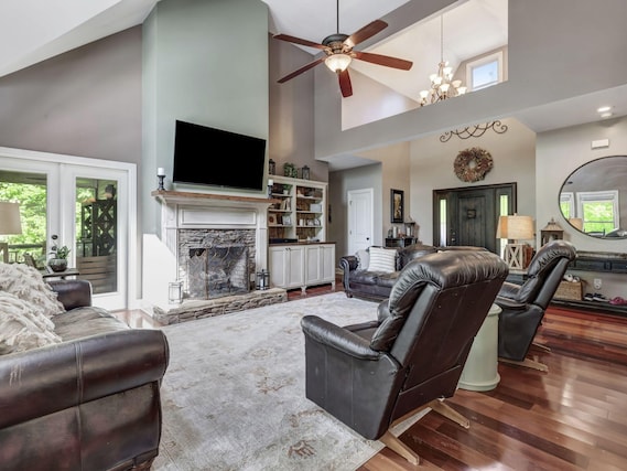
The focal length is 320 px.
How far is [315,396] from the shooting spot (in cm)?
201

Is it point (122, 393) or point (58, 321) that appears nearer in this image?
point (122, 393)

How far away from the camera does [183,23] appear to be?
4629mm

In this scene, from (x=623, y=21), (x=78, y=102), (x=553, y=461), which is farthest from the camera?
(x=78, y=102)

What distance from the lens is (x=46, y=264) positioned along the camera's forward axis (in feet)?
12.9

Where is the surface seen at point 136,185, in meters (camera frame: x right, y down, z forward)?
(-2.64, -0.74, 4.84)

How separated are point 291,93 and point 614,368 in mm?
6363

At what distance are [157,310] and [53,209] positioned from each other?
6.22 ft

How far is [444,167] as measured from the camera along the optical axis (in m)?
7.70

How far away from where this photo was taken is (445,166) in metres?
7.68

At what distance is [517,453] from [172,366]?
8.24ft

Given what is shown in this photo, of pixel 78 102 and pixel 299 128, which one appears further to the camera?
pixel 299 128

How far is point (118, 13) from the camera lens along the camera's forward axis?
4117 millimetres

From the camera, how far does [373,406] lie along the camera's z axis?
5.30 feet

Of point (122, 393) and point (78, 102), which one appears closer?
point (122, 393)

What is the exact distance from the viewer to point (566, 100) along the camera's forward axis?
3.73 m

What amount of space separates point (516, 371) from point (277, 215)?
15.8ft

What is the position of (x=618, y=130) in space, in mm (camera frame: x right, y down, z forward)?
(4094, -1403, 4280)

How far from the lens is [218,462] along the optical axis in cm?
162

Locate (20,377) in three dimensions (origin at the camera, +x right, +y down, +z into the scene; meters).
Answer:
(-1.08, 0.52, 1.20)

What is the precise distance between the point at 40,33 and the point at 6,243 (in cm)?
228

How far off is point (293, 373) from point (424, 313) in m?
1.56

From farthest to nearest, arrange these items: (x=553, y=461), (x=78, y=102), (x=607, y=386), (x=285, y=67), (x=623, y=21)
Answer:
1. (x=285, y=67)
2. (x=78, y=102)
3. (x=623, y=21)
4. (x=607, y=386)
5. (x=553, y=461)
